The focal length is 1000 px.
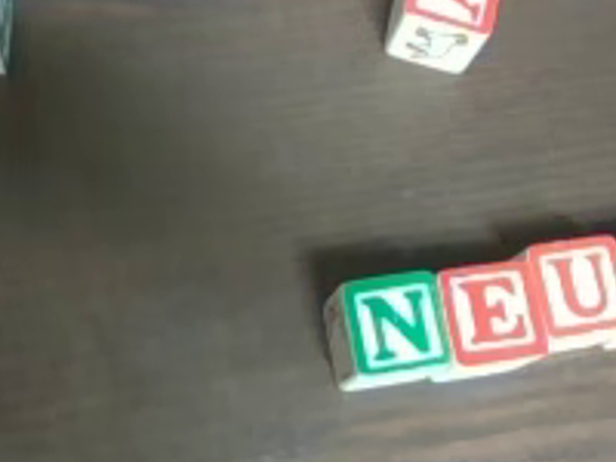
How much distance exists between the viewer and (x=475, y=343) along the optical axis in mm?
301

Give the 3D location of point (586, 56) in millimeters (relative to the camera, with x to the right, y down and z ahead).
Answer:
(101, -64, 370)

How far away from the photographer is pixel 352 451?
12.40 inches

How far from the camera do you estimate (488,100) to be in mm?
358

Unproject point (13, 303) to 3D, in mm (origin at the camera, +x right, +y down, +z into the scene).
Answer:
(-92, 23, 310)

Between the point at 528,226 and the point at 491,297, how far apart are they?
5.1 cm

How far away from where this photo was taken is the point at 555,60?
0.368 m

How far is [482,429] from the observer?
324 millimetres

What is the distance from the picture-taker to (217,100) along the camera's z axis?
0.341 m

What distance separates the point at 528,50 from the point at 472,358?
0.127m

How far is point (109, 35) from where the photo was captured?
1.121 feet

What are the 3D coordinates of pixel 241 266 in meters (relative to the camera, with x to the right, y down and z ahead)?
(-0.022, 0.011, 0.326)

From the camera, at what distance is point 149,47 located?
343mm

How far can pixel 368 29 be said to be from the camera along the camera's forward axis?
14.12 inches
